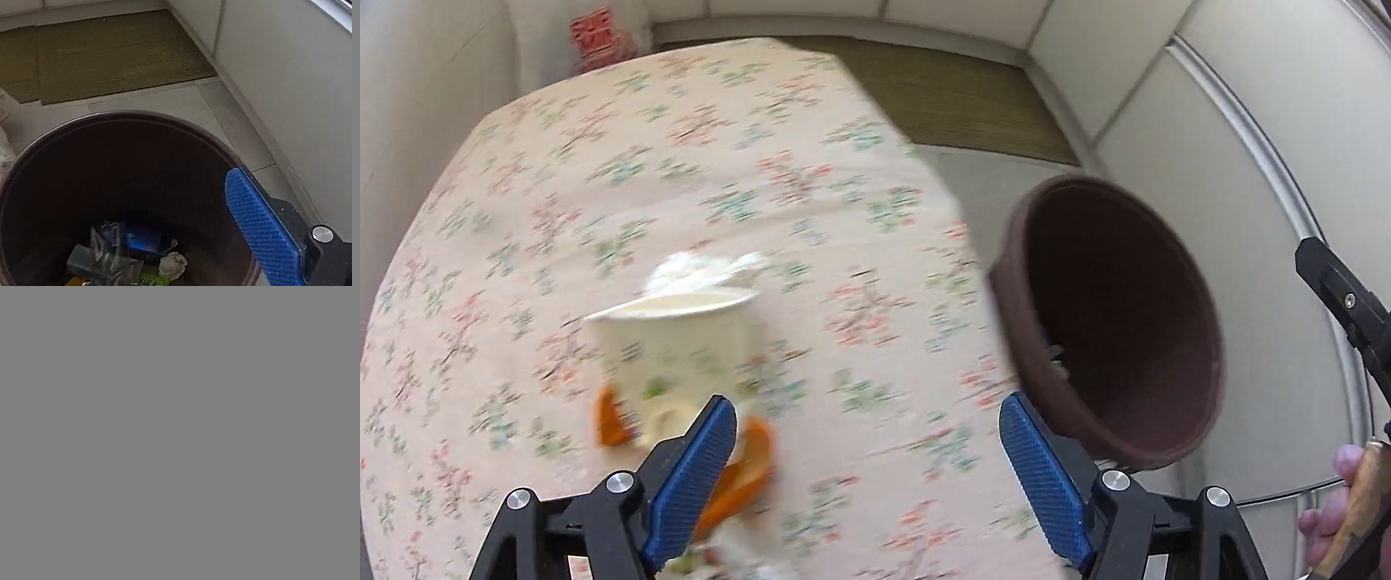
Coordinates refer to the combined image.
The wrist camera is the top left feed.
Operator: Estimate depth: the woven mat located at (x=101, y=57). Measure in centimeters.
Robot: 86.2 centimeters.
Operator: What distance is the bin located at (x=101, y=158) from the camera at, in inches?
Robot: 14.9 inches.
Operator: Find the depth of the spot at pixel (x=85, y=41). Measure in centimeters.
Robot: 90.7 centimeters.
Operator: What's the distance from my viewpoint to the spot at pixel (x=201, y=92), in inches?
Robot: 32.2 inches.
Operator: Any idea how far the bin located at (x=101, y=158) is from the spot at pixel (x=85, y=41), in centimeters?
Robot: 65.6 centimeters.
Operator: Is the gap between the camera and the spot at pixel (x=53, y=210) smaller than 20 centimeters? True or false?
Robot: False.
